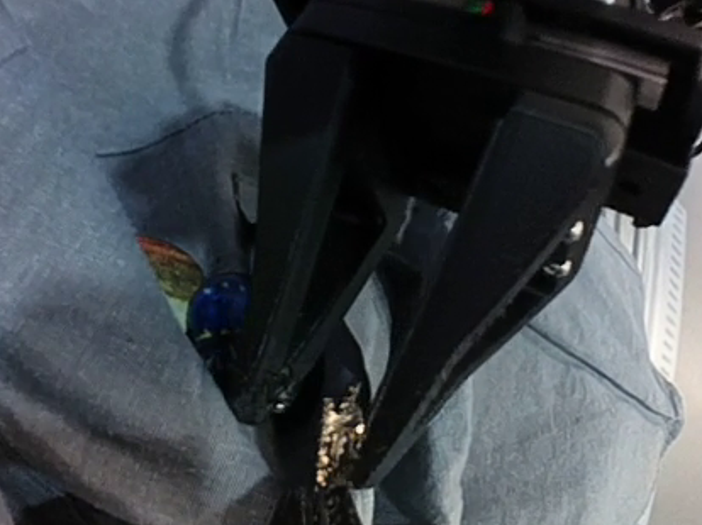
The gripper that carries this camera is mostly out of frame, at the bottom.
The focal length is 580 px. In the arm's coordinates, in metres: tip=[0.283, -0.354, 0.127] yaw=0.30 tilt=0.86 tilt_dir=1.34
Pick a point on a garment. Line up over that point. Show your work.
Garment: at (31, 222)
Spot straight below the gripper: (316, 513)
Offset right in the picture ≈ -0.050 m
Offset up in the picture ≈ 0.051 m
Picture right, in the arm's axes = (cos(yaw), sin(yaw)) = (cos(0.30), sin(0.30)) = (0.955, 0.296)
Picture up, in the arm's axes = (-sin(yaw), cos(yaw)) = (-0.296, 0.955)
Move = offset right * picture right + offset up * picture up = -0.050 * (0.955, 0.296) + 0.051 * (-0.296, 0.955) = (-0.063, 0.034) m
New position = tip + move = (0.283, -0.354) + (-0.063, 0.034) = (0.220, -0.320) m
Length of the move = sqrt((-0.063)^2 + 0.034^2) = 0.072 m
Already lined up (within 0.02 m)? 0.072 >= 0.02, so no
